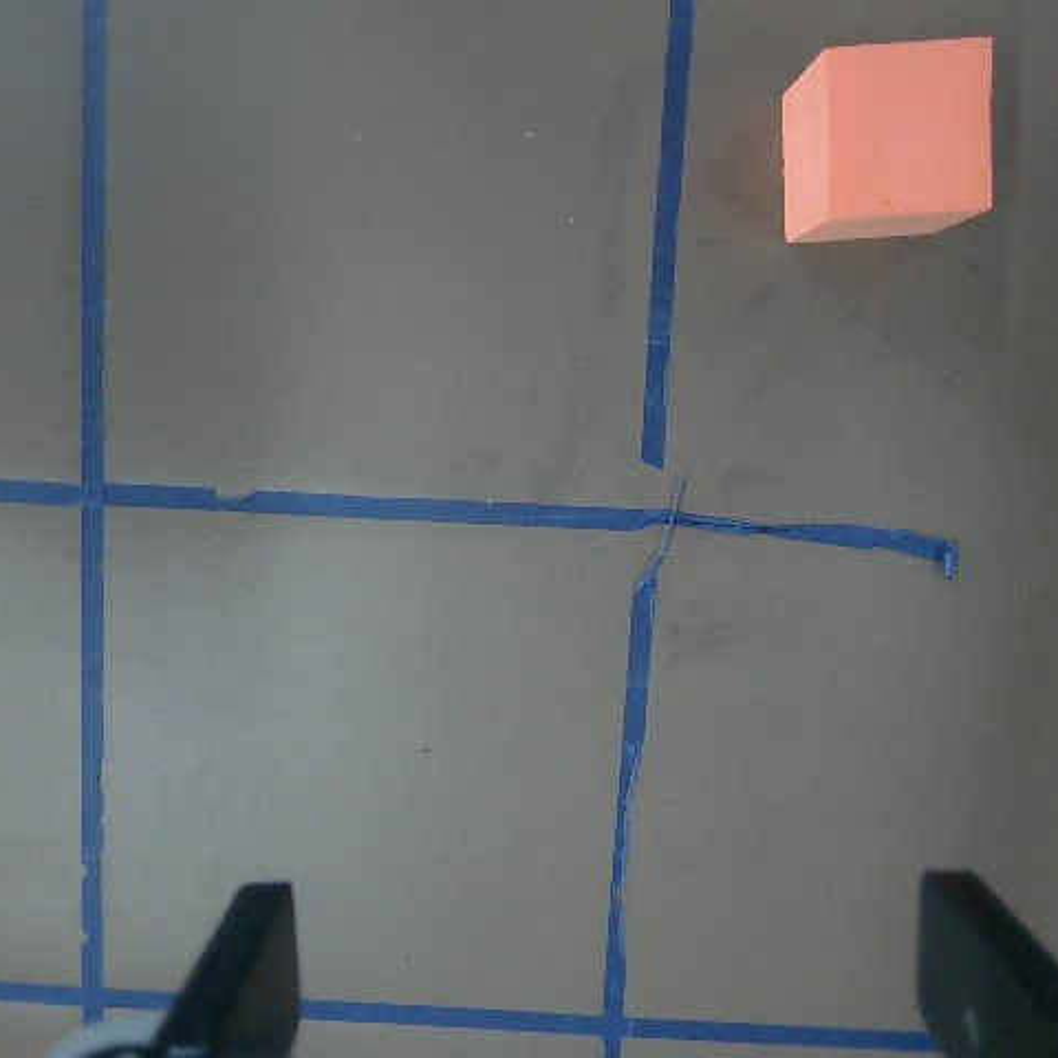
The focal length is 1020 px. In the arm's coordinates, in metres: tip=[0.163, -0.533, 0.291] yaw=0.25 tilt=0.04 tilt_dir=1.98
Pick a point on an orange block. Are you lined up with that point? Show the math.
Orange block: pixel (884, 120)
Spot straight below the gripper: (562, 620)
Error right in the image: about 0.119 m
Error up in the image: about 0.190 m
Image right, in the arm's axes = (cos(yaw), sin(yaw)) = (cos(0.25), sin(0.25)) = (0.969, 0.247)
Image up, in the arm's axes = (-sin(yaw), cos(yaw)) = (-0.247, 0.969)
Move = error right * image right + error up * image up = 0.119 * (0.969, 0.247) + 0.190 * (-0.247, 0.969) = (0.068, 0.214) m
New position = tip + move = (0.163, -0.533) + (0.068, 0.214) = (0.231, -0.319) m
Length of the move = sqrt(0.068^2 + 0.214^2) = 0.225 m
Lined up (within 0.02 m)? 0.225 >= 0.02, so no
